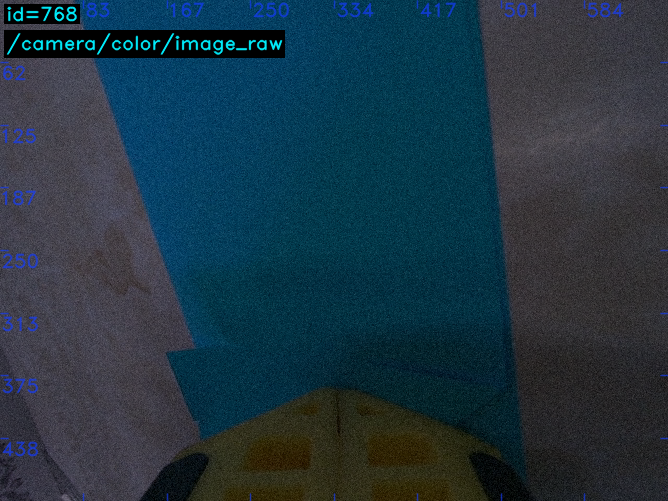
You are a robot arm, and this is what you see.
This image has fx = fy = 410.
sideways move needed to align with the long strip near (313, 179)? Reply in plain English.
From here, 0.4 centimeters to the left.
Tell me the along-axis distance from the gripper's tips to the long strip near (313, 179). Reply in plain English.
Around 0.7 centimeters to go.
